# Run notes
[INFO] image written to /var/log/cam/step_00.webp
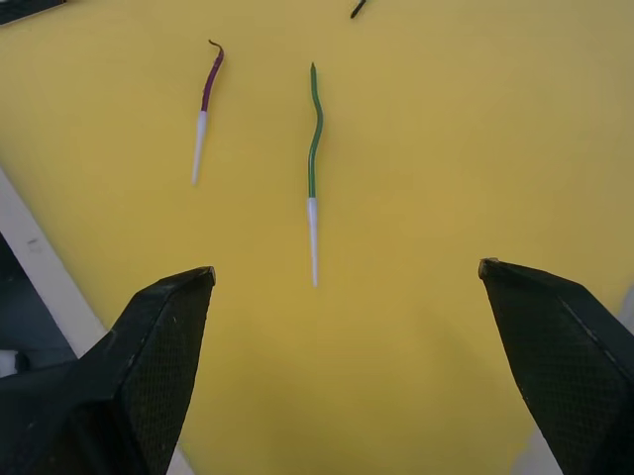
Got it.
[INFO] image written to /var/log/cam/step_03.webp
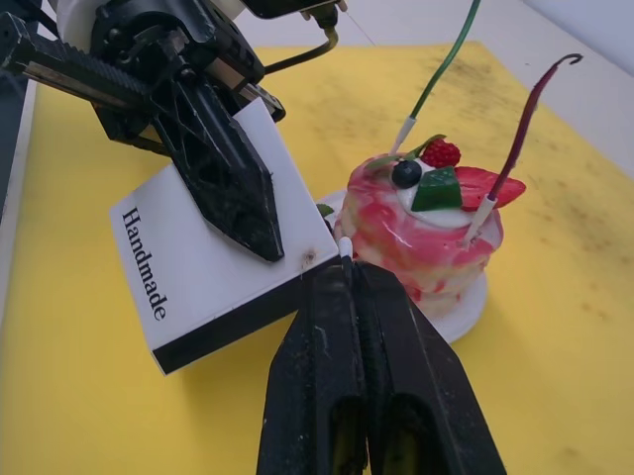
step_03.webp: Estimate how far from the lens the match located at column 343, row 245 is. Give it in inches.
Roughly 5in.
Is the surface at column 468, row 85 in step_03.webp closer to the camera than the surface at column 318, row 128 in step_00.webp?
No.
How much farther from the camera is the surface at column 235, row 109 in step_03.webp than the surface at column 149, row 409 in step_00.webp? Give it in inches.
4in.
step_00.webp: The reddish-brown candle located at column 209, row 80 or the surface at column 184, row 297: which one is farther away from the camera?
The reddish-brown candle located at column 209, row 80.
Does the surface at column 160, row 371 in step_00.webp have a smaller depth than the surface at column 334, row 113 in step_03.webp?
Yes.
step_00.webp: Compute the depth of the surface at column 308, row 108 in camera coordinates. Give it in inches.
Roughly 8in.
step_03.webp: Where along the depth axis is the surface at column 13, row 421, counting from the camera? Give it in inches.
Roughly 6in.
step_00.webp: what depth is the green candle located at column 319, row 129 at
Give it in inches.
Roughly 8in.
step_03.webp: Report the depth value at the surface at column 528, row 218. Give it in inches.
Roughly 12in.
